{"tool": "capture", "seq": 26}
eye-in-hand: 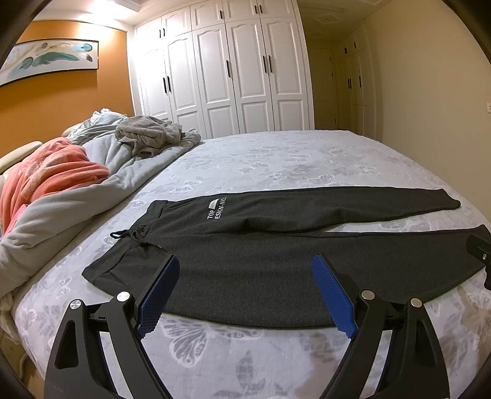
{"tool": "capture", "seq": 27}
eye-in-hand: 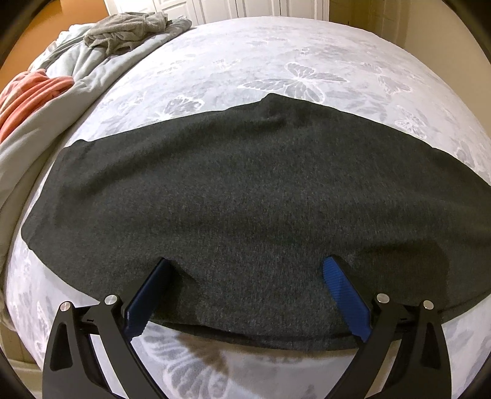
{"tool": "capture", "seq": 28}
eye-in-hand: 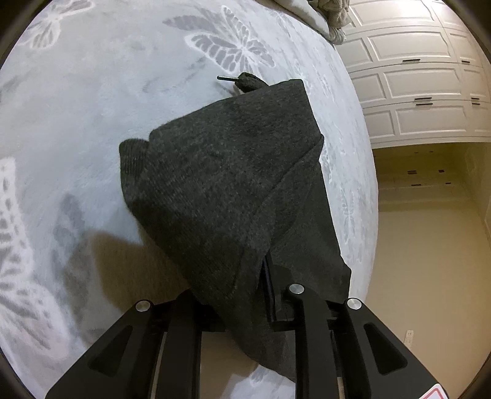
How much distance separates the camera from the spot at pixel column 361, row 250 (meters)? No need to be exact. The spot at pixel column 361, row 250 sits 0.55 m from the camera.
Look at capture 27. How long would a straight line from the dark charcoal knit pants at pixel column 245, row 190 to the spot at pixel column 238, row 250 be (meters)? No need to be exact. The straight-line distance between the dark charcoal knit pants at pixel column 245, row 190 and the spot at pixel column 238, row 250 is 0.04 m.
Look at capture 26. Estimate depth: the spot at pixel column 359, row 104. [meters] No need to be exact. Looking through the camera, the spot at pixel column 359, row 104 is about 2.74 m away.
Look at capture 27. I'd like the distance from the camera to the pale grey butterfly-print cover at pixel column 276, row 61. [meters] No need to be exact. The pale grey butterfly-print cover at pixel column 276, row 61 appears at a camera distance of 0.27 m.
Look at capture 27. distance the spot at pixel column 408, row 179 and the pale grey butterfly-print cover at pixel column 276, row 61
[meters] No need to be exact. The Euclidean distance from the spot at pixel column 408, row 179 to the pale grey butterfly-print cover at pixel column 276, row 61 measures 0.30 m.
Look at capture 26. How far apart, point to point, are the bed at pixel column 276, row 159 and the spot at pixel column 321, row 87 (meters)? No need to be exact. The segment joining the bed at pixel column 276, row 159 and the spot at pixel column 321, row 87 has a length of 3.90 m.
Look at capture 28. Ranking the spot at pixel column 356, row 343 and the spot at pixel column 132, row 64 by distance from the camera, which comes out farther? Measured from the camera, the farther of the spot at pixel column 356, row 343 and the spot at pixel column 132, row 64 is the spot at pixel column 132, row 64.
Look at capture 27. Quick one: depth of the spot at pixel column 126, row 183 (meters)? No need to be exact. From the lens, the spot at pixel column 126, row 183 is about 0.14 m away.
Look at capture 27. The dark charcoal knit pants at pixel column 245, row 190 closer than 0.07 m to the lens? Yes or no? no
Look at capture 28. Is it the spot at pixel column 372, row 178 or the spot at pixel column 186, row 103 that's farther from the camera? Of the spot at pixel column 372, row 178 and the spot at pixel column 186, row 103, the one sitting further away is the spot at pixel column 372, row 178.
